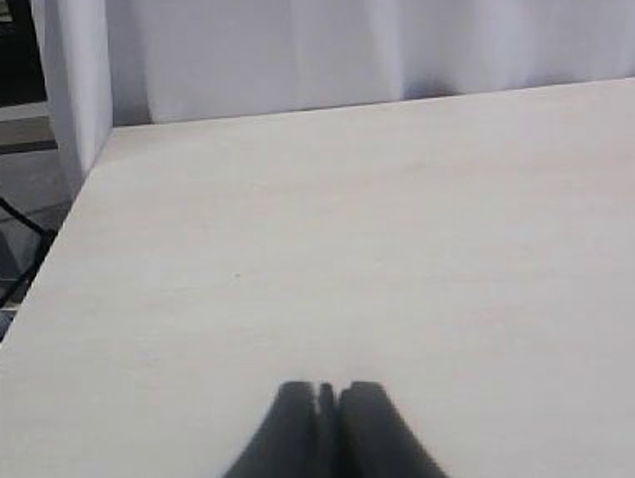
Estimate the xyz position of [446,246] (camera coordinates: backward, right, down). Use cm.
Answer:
(-49.5, 7.9, 0.5)

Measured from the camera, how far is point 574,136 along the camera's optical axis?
1.939 ft

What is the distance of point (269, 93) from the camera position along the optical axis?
2.253 feet

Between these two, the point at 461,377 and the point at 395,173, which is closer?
the point at 461,377

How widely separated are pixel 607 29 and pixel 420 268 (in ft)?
0.99

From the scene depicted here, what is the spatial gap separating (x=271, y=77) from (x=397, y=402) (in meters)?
0.34

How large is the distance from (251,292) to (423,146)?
20.3cm

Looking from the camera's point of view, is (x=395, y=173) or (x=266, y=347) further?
(x=395, y=173)

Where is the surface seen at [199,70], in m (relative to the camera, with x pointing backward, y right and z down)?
(-0.682, -0.097, -0.139)

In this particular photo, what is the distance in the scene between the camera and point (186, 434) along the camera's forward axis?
0.39 metres

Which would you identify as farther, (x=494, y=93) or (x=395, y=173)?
(x=494, y=93)

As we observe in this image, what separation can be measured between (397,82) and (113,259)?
0.28 m

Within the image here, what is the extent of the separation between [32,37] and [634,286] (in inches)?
23.78

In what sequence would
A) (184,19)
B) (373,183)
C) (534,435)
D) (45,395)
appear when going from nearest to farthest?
(534,435) < (45,395) < (373,183) < (184,19)

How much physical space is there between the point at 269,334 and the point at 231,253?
0.09 m

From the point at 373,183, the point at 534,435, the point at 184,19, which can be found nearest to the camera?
the point at 534,435

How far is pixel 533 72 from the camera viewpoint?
26.46 inches

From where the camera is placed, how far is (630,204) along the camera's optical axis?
0.50 metres

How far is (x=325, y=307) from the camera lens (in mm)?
459

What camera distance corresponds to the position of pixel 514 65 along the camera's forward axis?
26.32 inches

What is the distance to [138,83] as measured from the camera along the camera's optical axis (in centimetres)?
69.4

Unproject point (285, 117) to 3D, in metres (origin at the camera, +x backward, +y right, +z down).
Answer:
(-0.689, -0.026, -0.102)

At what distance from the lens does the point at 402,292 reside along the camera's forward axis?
461mm
